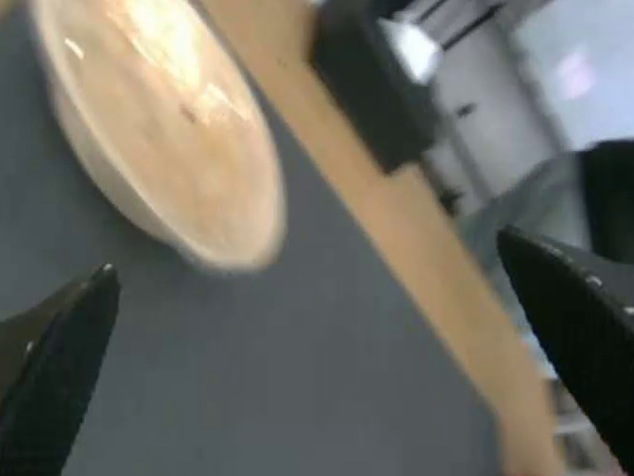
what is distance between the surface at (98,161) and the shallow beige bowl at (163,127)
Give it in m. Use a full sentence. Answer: The vector from the surface at (98,161) to the shallow beige bowl at (163,127) has a length of 0.092 m.
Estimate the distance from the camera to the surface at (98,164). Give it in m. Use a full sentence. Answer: Relative to the camera, the surface at (98,164) sits at a depth of 0.264 m.
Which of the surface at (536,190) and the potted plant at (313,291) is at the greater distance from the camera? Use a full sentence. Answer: I don't see the potted plant anywhere in the frame.
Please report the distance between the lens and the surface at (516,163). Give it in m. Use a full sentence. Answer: The depth at the surface at (516,163) is 3.151 m.
